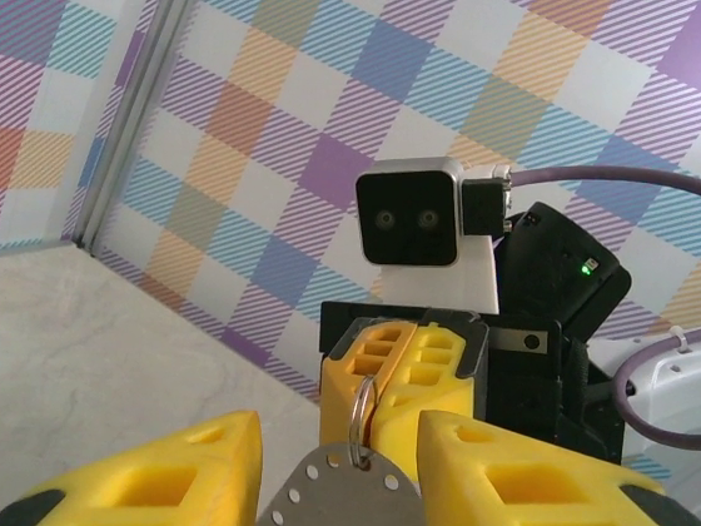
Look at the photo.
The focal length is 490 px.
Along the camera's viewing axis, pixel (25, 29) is 55.7 cm out.
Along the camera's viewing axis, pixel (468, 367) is 15.8 cm out.
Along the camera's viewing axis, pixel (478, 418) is 16.2 cm out.
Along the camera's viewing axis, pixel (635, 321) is 67.0 cm out.
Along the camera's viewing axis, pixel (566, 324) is 27.9 cm out.
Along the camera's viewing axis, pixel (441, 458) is 7.5 cm out.
